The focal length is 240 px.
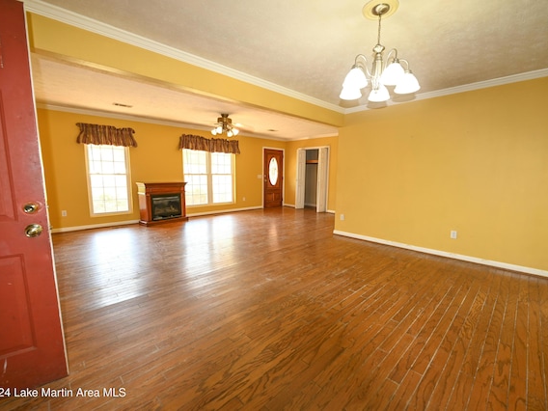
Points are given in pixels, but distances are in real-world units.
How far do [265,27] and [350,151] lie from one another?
310 centimetres

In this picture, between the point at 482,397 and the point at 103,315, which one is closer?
the point at 482,397

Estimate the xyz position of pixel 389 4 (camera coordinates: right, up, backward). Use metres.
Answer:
(0.83, 1.44, -1.72)

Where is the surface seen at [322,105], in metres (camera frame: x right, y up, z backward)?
(0.86, 1.73, -4.22)

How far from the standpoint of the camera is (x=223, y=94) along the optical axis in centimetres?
299

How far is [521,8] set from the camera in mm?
1739

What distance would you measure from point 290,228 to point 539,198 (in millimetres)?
4091

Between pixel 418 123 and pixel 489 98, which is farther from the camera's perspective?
pixel 418 123

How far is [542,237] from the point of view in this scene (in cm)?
296

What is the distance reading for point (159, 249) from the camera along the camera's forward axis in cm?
416

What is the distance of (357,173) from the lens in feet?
15.4

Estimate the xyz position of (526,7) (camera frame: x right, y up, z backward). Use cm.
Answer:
(187, 147, -173)

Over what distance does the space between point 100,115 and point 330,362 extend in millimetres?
6276

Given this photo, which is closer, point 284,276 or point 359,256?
point 284,276

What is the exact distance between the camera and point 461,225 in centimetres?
355

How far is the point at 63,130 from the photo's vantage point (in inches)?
200

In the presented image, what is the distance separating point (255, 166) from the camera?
324 inches

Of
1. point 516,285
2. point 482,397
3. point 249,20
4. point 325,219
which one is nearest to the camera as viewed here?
point 482,397

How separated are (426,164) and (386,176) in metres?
0.66

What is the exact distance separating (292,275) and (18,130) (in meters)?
2.72

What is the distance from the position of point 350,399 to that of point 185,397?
97 cm

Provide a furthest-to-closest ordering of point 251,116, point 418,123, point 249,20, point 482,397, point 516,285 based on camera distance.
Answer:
1. point 251,116
2. point 418,123
3. point 516,285
4. point 249,20
5. point 482,397

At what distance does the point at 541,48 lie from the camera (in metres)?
2.31
